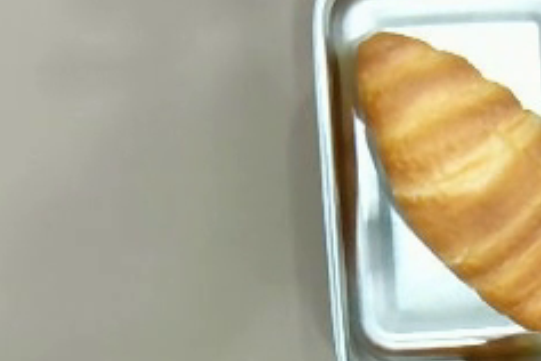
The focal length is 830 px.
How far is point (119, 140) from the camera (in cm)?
36.2
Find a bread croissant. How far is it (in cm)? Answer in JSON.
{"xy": [475, 174], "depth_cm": 30.9}
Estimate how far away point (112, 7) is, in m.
0.345
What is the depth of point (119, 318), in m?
0.384
